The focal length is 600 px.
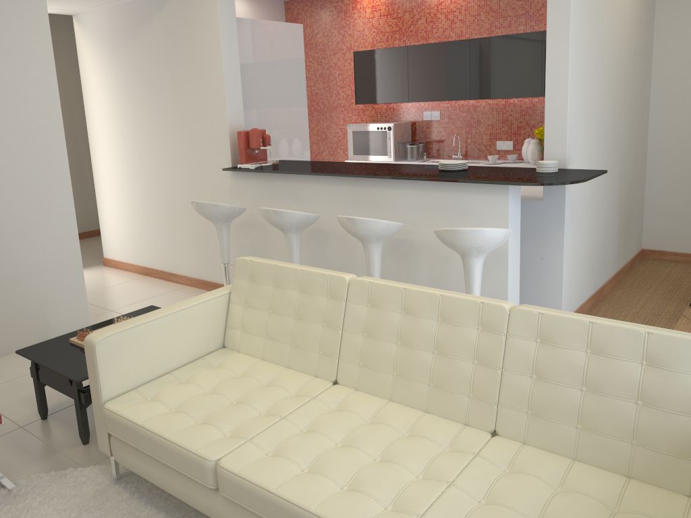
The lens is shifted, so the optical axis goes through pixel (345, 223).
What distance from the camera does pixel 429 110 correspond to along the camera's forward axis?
745 centimetres

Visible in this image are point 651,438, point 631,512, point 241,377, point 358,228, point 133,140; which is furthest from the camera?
point 133,140

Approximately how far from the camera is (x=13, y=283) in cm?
442

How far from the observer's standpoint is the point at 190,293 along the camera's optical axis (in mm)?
5704

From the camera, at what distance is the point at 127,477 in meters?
2.86

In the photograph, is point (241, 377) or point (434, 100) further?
point (434, 100)

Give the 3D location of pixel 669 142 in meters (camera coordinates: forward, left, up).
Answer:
(5.88, -3.19, 0.80)

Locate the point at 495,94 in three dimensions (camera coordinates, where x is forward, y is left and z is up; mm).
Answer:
(6518, -1638, 1408)

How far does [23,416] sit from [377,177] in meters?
2.65

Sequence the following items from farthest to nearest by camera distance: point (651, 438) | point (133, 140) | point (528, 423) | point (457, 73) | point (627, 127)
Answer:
point (457, 73), point (133, 140), point (627, 127), point (528, 423), point (651, 438)

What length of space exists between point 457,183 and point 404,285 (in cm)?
148

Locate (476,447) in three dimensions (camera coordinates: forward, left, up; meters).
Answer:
(2.21, -0.48, -0.83)

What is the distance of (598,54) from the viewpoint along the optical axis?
14.5 ft

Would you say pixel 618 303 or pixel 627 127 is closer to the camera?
pixel 618 303

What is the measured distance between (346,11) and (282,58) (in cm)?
247

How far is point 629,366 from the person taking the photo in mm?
2039

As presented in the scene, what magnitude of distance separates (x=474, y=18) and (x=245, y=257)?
192 inches

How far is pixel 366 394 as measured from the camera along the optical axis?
8.68 ft

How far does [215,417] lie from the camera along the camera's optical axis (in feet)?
8.31

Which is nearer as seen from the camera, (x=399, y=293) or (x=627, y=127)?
(x=399, y=293)

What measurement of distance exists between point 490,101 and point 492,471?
5488 millimetres

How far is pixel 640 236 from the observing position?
6.09 metres

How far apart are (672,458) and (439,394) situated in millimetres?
849
